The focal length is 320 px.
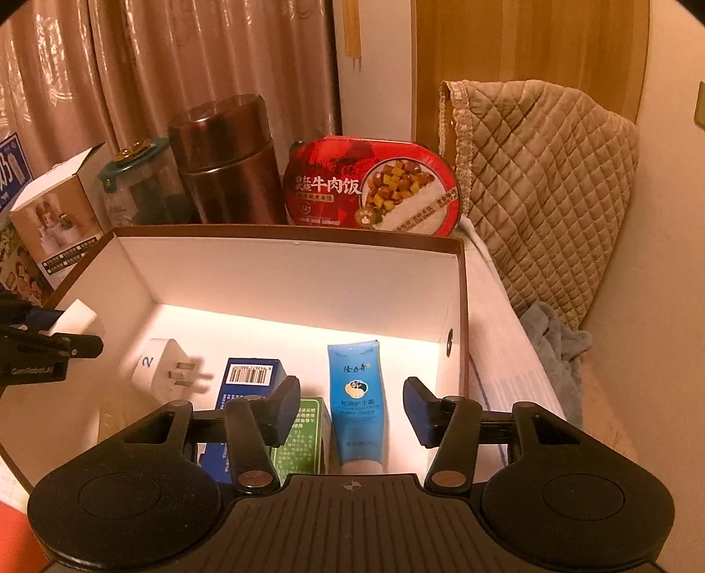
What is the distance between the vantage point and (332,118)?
3.578ft

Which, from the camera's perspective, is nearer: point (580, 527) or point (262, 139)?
point (580, 527)

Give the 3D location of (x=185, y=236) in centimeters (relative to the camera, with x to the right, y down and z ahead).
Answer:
(-14.6, -6.1, 26.0)

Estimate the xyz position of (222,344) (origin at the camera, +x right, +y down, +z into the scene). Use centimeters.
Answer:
(-12.9, 3.8, 31.1)

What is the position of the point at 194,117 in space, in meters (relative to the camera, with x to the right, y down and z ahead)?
(-0.160, -0.194, 0.271)

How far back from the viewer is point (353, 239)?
0.23m

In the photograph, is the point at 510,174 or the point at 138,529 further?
the point at 510,174

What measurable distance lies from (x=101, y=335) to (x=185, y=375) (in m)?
0.09

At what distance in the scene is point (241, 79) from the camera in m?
0.93

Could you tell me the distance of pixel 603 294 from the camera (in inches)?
24.54

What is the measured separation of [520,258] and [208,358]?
0.50m

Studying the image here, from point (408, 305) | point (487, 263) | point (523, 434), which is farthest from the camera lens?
point (487, 263)

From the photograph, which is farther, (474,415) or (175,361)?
(175,361)

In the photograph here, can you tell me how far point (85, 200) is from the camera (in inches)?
11.22

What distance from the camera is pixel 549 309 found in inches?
21.36

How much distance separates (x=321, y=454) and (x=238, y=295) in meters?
0.18

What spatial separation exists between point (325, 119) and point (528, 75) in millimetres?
916

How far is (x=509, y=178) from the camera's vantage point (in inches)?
16.07

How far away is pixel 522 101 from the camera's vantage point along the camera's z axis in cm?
33.7

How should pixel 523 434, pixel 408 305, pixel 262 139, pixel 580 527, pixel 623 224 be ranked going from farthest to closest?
1. pixel 623 224
2. pixel 262 139
3. pixel 408 305
4. pixel 523 434
5. pixel 580 527

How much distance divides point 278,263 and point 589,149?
513 mm

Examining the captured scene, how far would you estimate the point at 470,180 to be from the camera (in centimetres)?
40.5

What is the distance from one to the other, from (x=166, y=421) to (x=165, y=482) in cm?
3.0
